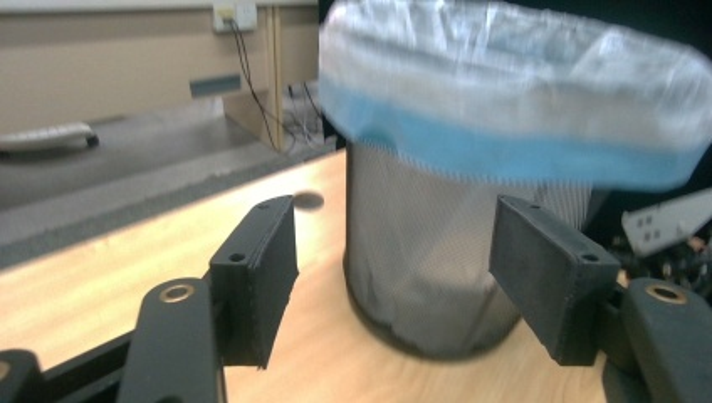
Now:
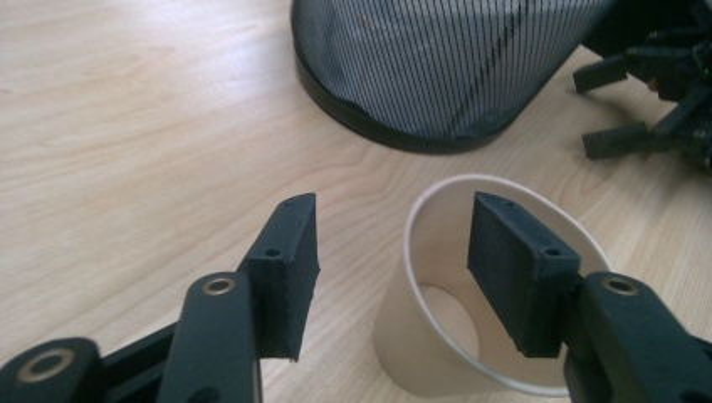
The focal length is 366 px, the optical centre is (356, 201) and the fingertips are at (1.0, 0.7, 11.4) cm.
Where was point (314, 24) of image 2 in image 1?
[360, 276]
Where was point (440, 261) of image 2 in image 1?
out of view
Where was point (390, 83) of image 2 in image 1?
[419, 316]
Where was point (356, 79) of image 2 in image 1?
[393, 312]
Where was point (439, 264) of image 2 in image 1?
out of view
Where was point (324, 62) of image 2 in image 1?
[368, 300]
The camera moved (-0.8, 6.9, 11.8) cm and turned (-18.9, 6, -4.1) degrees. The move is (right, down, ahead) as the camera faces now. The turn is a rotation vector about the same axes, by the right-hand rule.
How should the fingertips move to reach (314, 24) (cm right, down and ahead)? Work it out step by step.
Match in image 1: (360, 276)
Lens distortion: small
Without the rotation = (360, 276) rotated by (18.9, -6, 4.1) degrees = (320, 153)
Disparity in y = 153 - 24 = 129 px
Pixels from centre = 153 - 201 = -48 px
Depth = (focal length * move down - pixels from centre * move ahead) / disparity = (366 * 6.9 - (-48) * 11.8) / 129 = (2525.4 - (-566.4)) / 129 = 3091.8 / 129 = 24.0 cm
Right of the camera = (x - centre x) * depth / focal length = (314 - 356) * 24.0 / 366 = -2.8 cm
Down from the camera = (y - centre y) * depth / focal length = (24 - 201) * 24.0 / 366 = -11.6 cm
Offset = (right, down, depth) - fingertips = (-2.8, -11.6, 24.0) - (1.0, 0.7, 11.4) = (-3.8, -12.3, 12.6) cm
Is that point where the fingertips would close? no
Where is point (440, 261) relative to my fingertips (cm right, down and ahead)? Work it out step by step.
Match in image 1: out of view, so can't triangulate
Depth ≈ 17.9 cm
Right of the camera = (x - centre x) * depth / focal length = (440 - 356) * 17.9 / 366 = 4.1 cm
Down from the camera = (y - centre y) * depth / focal length = (261 - 201) * 17.9 / 366 = 2.9 cm
Offset = (right, down, depth) - fingertips = (4.1, 2.9, 17.9) - (1.0, 0.7, 11.4) = (3.1, 2.2, 6.5) cm
Is that point where the fingertips would close? no
